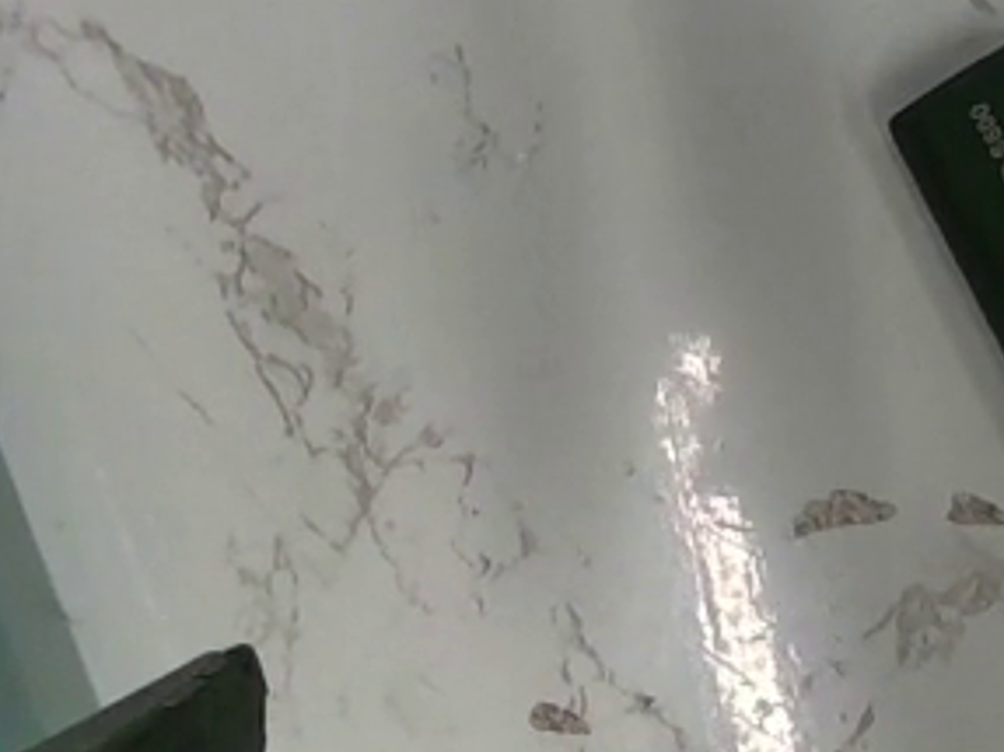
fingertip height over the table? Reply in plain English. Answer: The tips are 0.078 meters up.
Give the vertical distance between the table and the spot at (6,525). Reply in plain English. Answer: Its height is 0.000 meters.
